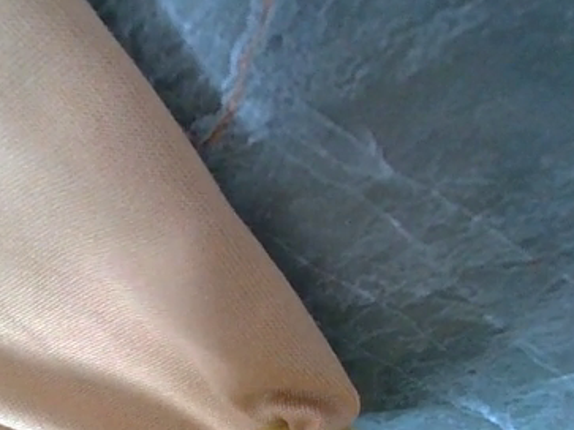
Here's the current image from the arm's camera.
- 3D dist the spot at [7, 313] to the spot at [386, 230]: 6 cm.
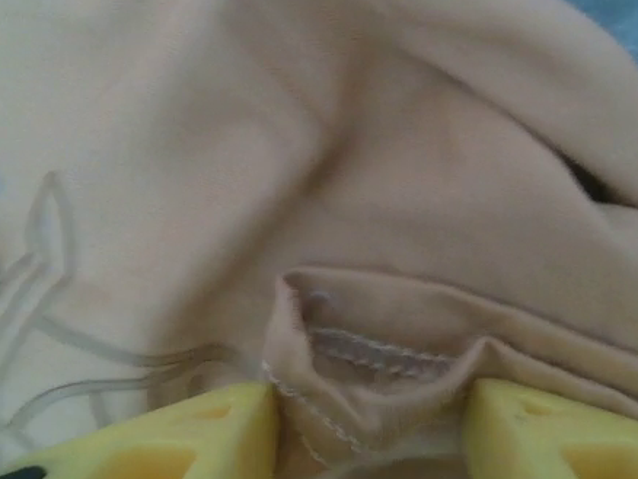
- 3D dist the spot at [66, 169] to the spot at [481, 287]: 8 cm.
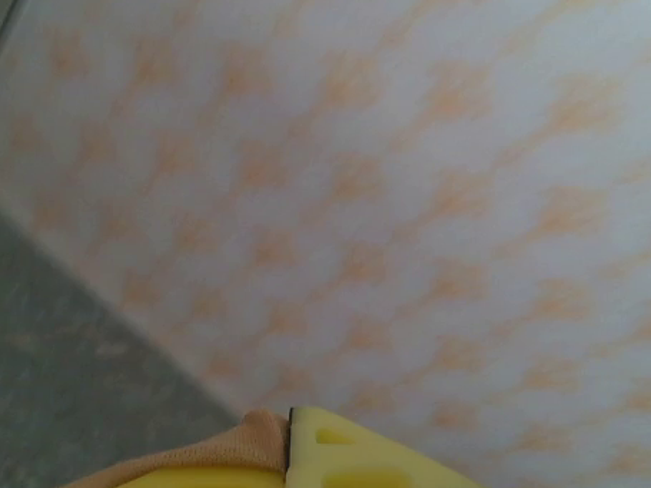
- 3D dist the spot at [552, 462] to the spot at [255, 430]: 67 cm.
